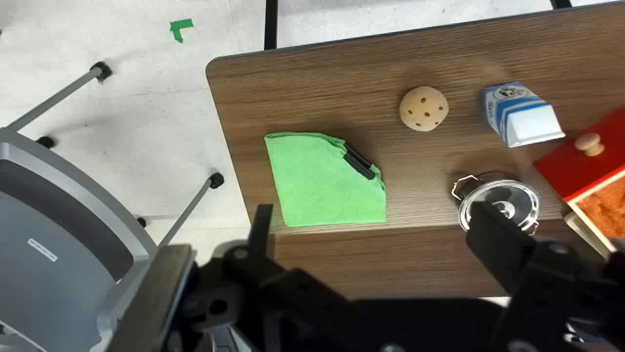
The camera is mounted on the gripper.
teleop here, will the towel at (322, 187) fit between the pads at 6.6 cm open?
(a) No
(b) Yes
(a) No
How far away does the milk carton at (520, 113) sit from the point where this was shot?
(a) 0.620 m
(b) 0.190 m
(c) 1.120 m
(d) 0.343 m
(d) 0.343 m
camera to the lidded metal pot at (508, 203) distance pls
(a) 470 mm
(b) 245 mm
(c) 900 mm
(a) 470 mm
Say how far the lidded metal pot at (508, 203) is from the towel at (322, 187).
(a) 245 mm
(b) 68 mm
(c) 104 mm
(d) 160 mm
(a) 245 mm
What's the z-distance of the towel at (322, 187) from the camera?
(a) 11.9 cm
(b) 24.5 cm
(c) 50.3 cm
(c) 50.3 cm
